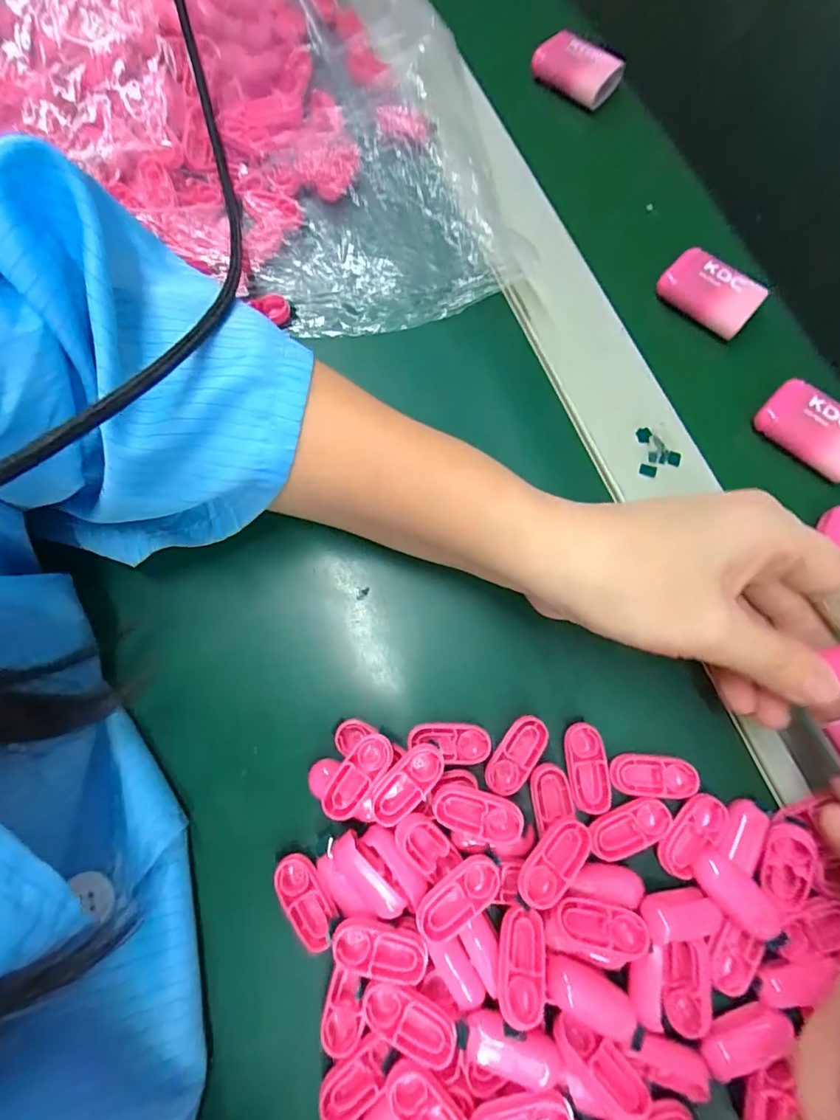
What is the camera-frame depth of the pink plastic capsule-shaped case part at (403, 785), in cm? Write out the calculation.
Edges: (439, 751), (374, 818)
Physical size parallel to the image plane: about 3.7 cm
Apparent size = sqrt((439 - 374)^2 + (818 - 751)^2) = 93 px
Focal length: about 500 px
Depth = focal length * physical size / apparent size = 500 * 3.7 / 93 = 19.9 cm
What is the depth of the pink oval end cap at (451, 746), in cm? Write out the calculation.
Edges: (406, 744), (491, 744)
Physical size parallel to the image plane: about 3.5 cm
Apparent size = 491 - 406 = 85 px
Depth = focal length * physical size / apparent size = 500 * 3.5 / 85 = 20.6 cm
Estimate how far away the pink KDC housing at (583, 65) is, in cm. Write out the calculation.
Edges: (537, 47), (614, 90)
Physical size parallel to the image plane: about 5.7 cm
Apparent size = sqrt((614 - 537)^2 + (90 - 47)^2) = 88 px
Depth = focal length * physical size / apparent size = 500 * 5.7 / 88 = 32.4 cm
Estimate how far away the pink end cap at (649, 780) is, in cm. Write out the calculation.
Edges: (609, 772), (700, 782)
Physical size parallel to the image plane: about 3.7 cm
Apparent size = sqrt((700 - 609)^2 + (782 - 772)^2) = 92 px
Depth = focal length * physical size / apparent size = 500 * 3.7 / 92 = 20.1 cm
